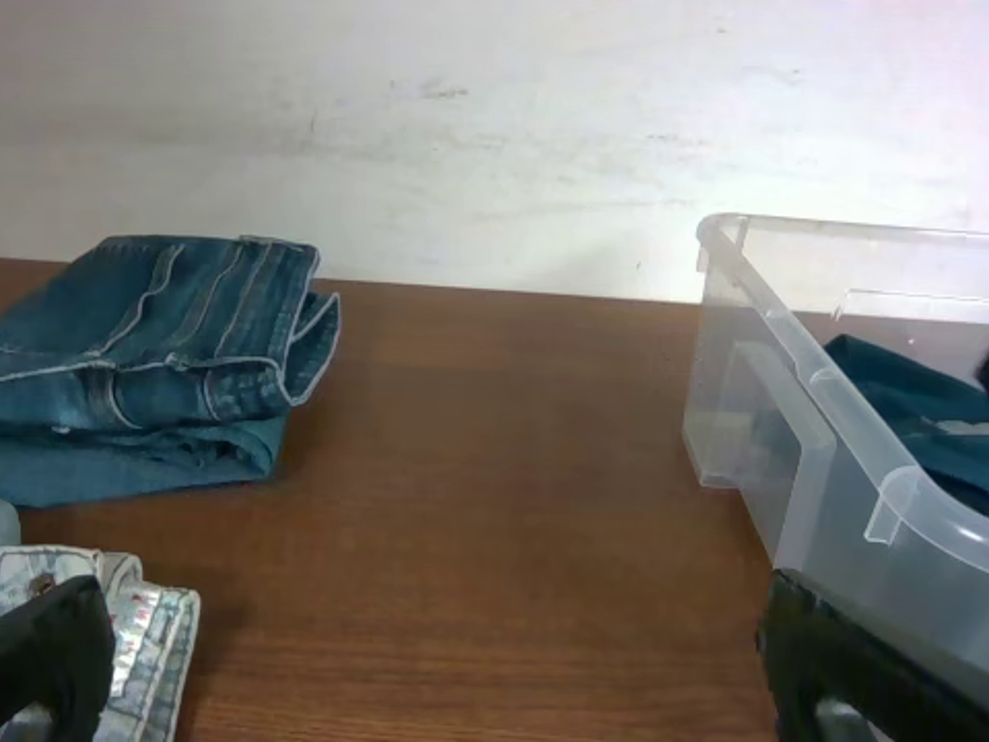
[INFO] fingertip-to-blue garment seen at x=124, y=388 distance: 30.1 centimetres.
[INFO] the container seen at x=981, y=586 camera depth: 17.3 centimetres.
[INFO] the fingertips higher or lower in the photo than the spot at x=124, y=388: Lower.
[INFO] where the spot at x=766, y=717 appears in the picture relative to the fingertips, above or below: Below.
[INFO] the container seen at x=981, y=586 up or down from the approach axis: Down.
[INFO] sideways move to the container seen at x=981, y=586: 14.2 centimetres right.
